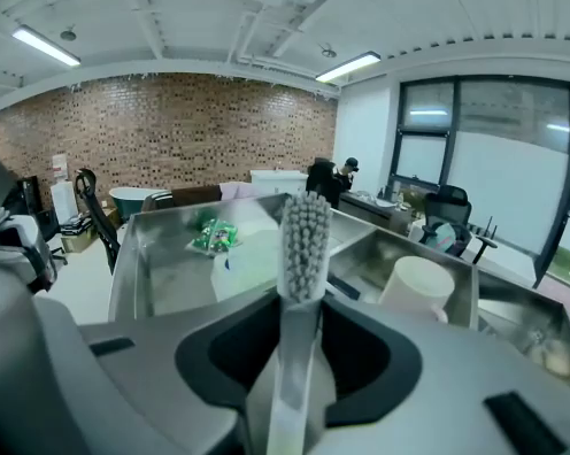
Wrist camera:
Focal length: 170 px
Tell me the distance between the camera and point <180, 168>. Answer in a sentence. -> The camera is 280.4 centimetres from point <180, 168>.
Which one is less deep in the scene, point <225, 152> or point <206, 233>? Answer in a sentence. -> Point <206, 233> sits closer.
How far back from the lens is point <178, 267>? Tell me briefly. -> Looks like 34.3 centimetres.
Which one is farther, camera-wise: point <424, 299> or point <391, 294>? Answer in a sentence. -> Point <391, 294> is more distant.
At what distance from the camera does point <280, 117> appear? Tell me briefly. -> Approximately 297.5 centimetres.
